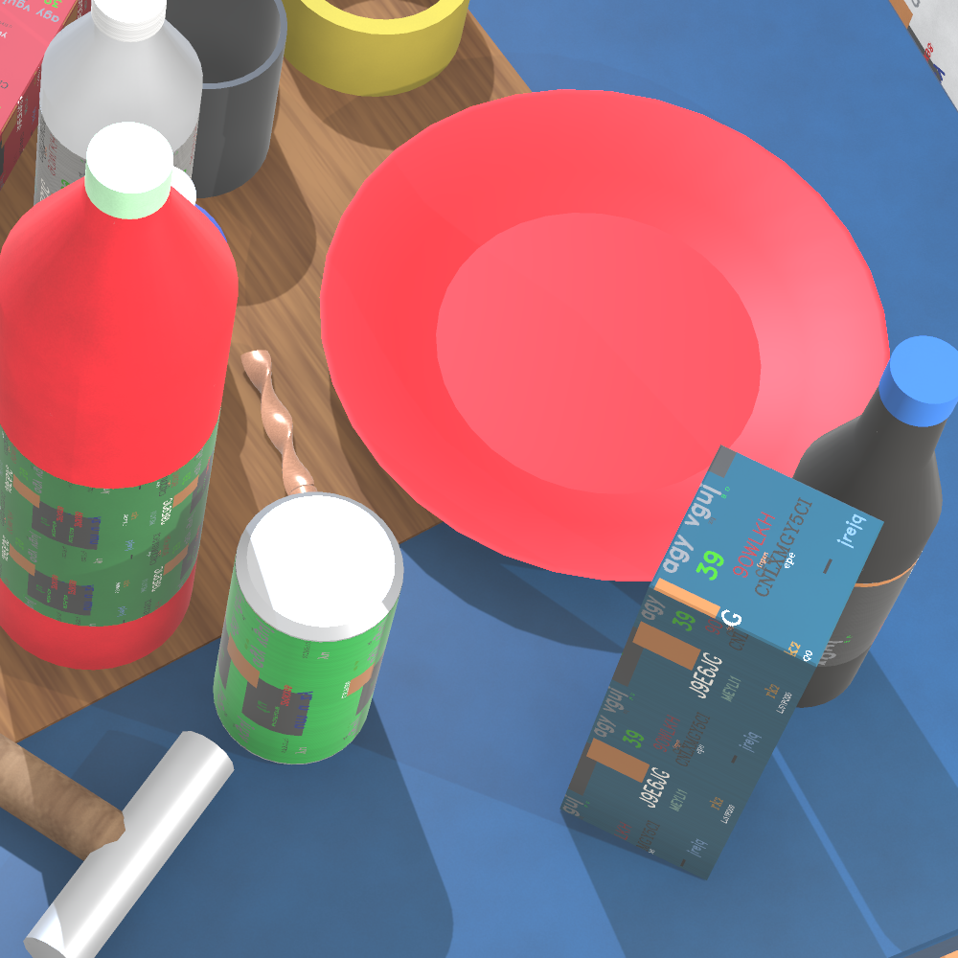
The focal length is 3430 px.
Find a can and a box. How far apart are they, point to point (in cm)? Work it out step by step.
Can: at (306, 627), depth ≈ 132.2 cm
Box: at (718, 660), depth ≈ 128.1 cm
Gap in the image plane ≈ 15.6 cm
Depth gap = 132.2 − 128.1 = 4.1 cm
Straight-line distance = √(gap in the image plane² + depth gap²) = √(15.6² + 4.1²) = 16.1 cm
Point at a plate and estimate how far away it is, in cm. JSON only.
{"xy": [590, 321], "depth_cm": 154.8}
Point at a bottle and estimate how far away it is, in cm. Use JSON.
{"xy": [108, 404], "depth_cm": 124.5}
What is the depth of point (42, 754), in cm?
141.2
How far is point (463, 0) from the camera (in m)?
1.572
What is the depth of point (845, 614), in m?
1.398
